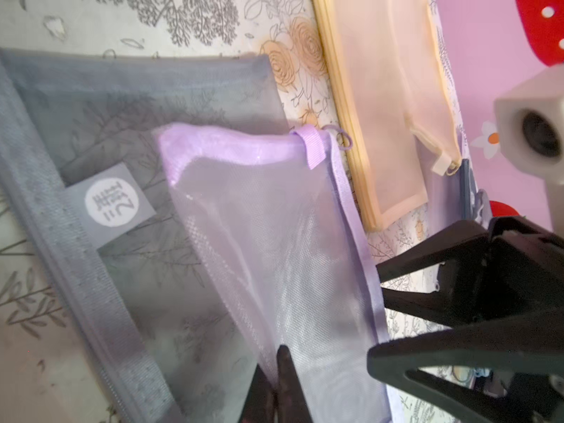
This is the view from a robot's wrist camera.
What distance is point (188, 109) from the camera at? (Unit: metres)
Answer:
0.110 m.
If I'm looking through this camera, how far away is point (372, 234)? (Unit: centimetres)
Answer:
19.5 cm.
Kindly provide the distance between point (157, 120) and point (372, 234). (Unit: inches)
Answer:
6.6 in.
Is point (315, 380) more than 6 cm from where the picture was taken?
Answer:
Yes.
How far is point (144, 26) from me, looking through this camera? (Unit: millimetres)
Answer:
104 mm.
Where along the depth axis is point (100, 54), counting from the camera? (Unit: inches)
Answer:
3.6 in.
